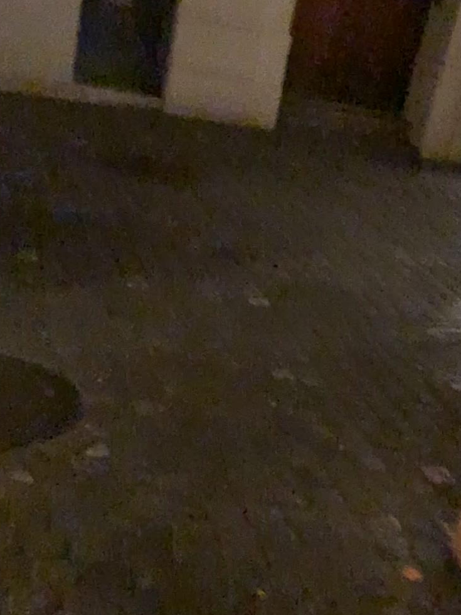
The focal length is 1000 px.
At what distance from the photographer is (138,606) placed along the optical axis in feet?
6.95

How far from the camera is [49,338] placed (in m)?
3.41

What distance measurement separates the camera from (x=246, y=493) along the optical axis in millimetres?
2639

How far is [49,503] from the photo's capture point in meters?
2.43

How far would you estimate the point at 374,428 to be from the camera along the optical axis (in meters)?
3.17

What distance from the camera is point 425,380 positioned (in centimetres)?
364

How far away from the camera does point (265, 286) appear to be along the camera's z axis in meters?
4.38
